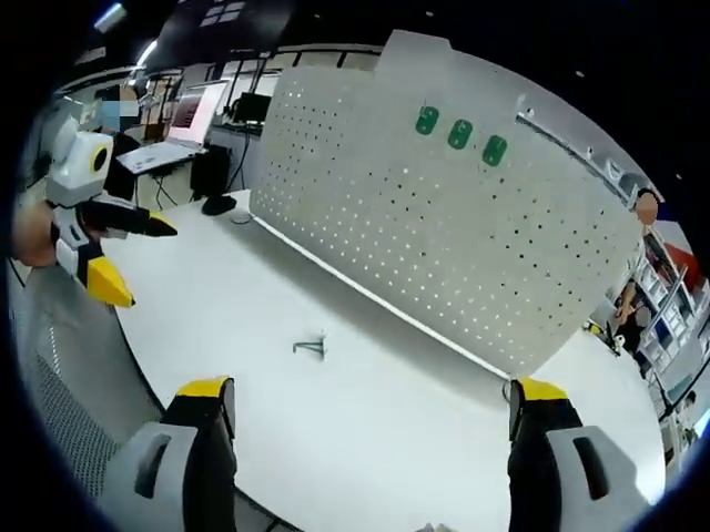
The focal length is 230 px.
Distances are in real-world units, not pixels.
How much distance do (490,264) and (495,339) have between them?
135 millimetres

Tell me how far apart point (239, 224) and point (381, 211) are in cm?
34.5

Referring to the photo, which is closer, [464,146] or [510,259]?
[464,146]

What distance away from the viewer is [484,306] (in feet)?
1.096

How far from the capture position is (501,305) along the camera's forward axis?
0.318 m

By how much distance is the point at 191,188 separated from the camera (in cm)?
207.7

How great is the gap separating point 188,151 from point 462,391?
92.5cm

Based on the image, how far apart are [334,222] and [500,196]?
0.277 meters

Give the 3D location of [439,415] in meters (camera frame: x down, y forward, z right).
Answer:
(0.197, 0.270, 0.098)

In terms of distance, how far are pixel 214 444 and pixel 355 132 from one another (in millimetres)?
396

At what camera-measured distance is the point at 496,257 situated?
0.299 meters

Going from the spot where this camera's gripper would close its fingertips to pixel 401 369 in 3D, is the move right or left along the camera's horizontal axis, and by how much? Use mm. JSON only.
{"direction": "right", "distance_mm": 36}

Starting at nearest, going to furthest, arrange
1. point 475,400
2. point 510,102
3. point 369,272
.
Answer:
point 510,102, point 475,400, point 369,272

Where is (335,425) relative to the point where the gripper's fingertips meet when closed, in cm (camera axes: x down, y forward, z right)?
(11.8, 9.5, -4.9)

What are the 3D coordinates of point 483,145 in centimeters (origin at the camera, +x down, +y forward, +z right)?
(-16.7, 25.1, 15.1)

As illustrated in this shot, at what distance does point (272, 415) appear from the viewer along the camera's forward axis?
206mm

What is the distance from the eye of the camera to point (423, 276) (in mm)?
367

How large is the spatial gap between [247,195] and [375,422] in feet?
2.200

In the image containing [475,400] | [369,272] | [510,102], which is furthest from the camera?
[369,272]

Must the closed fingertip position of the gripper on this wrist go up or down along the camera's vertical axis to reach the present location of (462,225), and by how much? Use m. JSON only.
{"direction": "up", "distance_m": 0.121}

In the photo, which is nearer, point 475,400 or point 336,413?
point 336,413

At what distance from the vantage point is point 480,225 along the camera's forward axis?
0.295m

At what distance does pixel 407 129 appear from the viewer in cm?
28.9

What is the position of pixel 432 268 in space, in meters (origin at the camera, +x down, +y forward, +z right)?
(-0.005, 0.355, 0.098)

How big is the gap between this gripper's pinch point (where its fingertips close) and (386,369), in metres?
0.202

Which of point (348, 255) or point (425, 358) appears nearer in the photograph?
point (425, 358)

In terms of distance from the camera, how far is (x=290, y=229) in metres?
0.469
